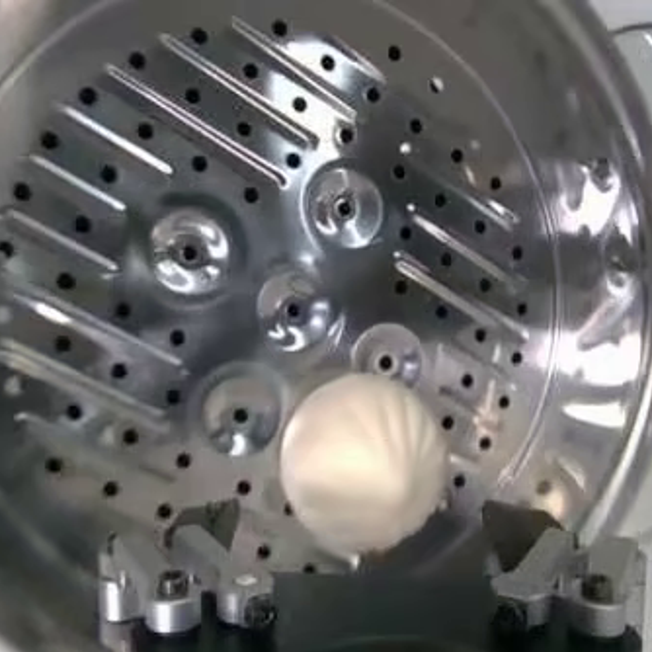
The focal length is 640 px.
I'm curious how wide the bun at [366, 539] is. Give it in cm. The real width of the bun at [366, 539] is roughly 6.9 cm.
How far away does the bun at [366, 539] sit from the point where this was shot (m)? The depth of the bun at [366, 539] is 0.259 m.
